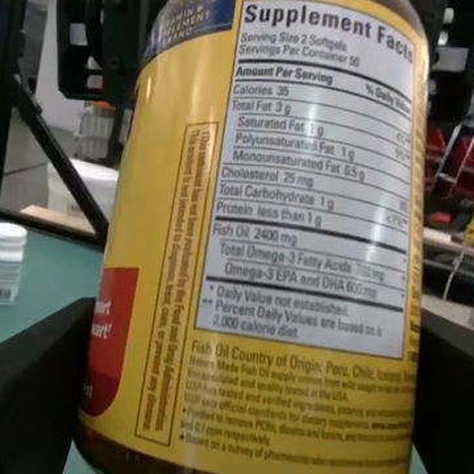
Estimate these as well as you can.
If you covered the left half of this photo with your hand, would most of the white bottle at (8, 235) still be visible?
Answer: No
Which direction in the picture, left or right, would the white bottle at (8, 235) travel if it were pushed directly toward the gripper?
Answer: Right
